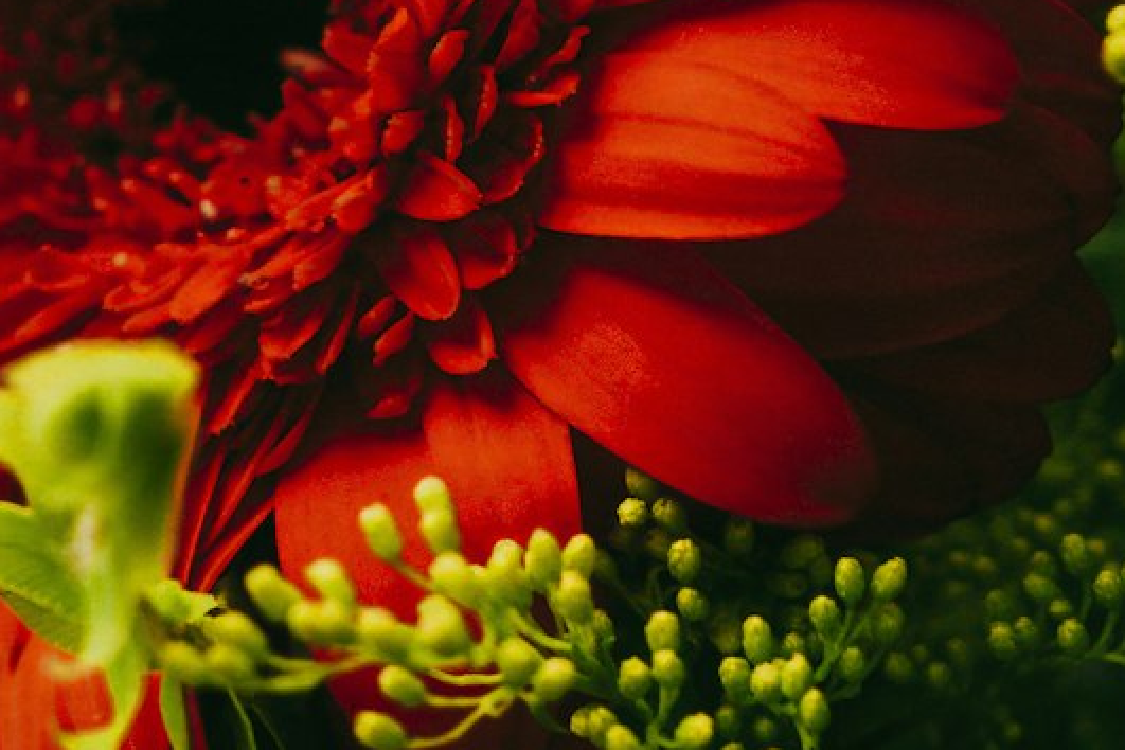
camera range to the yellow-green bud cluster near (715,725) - 8.3 inches
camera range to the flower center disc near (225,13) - 10.7 inches
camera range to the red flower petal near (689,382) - 8.3 inches
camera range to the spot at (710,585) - 8.6 inches
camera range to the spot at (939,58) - 8.2 inches
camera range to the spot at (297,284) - 8.9 inches
